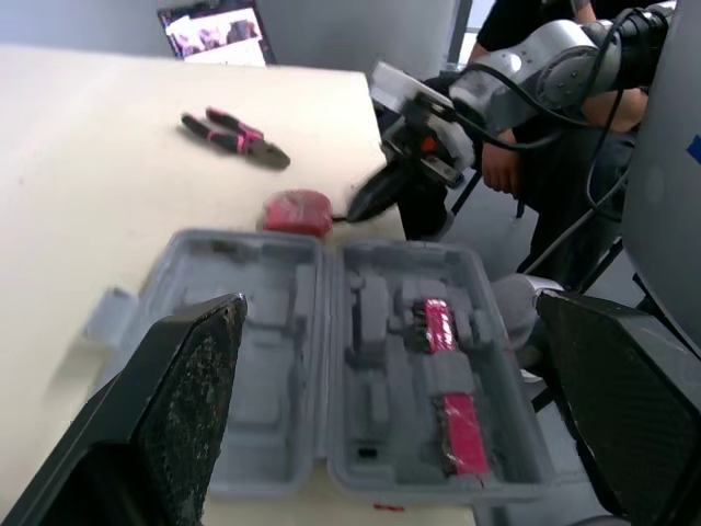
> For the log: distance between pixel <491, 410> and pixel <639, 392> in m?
Roughly 0.209 m.
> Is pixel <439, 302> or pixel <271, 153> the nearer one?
Pixel <439, 302>.
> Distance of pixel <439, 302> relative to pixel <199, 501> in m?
Roughly 0.251 m.
